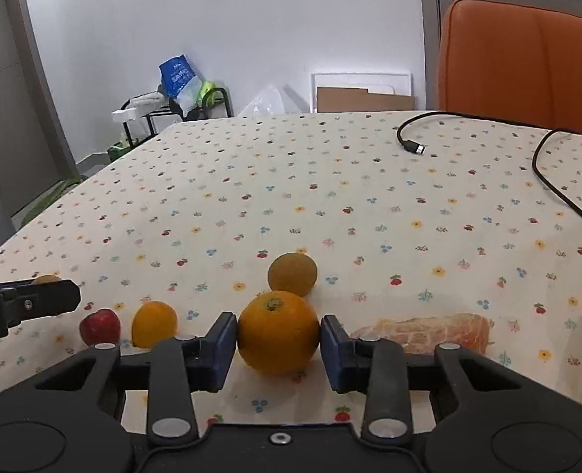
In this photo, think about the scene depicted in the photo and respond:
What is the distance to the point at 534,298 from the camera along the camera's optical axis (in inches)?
6.95

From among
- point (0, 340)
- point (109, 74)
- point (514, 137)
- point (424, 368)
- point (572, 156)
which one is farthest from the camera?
point (109, 74)

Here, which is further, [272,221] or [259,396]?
[272,221]

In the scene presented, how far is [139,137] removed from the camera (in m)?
2.124

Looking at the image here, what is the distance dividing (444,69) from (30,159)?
269.7 centimetres

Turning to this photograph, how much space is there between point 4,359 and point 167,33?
6.586 ft

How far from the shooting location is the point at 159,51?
1.809 meters

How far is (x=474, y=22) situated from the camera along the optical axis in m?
0.423

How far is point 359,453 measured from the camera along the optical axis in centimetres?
5.1

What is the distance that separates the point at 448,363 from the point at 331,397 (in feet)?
0.284

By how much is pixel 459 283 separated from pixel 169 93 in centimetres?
179.2

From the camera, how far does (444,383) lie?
76mm

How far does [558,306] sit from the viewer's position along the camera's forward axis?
16.8 cm

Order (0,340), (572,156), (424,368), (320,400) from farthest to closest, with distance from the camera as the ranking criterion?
(572,156)
(0,340)
(320,400)
(424,368)

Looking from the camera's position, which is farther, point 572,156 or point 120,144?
point 120,144

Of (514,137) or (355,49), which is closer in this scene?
(514,137)

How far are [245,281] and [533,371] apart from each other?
0.172 m

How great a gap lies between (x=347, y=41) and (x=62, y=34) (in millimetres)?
1992

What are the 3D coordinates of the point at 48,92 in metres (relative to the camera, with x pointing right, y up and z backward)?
(-1.714, 1.021, -2.067)

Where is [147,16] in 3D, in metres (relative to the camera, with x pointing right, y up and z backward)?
(-0.799, 1.237, -1.692)

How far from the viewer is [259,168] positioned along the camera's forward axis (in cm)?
35.1

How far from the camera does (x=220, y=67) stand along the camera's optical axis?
1753mm

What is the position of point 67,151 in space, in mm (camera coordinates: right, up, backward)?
(-1649, 628, -2331)
